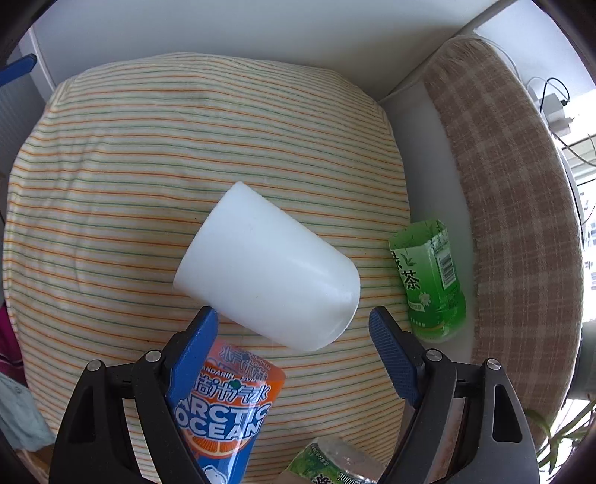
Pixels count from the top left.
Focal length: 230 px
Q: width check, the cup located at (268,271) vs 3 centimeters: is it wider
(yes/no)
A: Yes.
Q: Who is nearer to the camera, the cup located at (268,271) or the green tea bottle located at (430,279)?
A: The cup is closest.
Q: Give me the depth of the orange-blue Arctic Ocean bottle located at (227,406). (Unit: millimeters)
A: The camera is 92 millimeters from the orange-blue Arctic Ocean bottle located at (227,406).
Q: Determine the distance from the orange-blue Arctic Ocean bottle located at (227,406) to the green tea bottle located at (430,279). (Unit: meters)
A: Estimated: 0.18 meters.
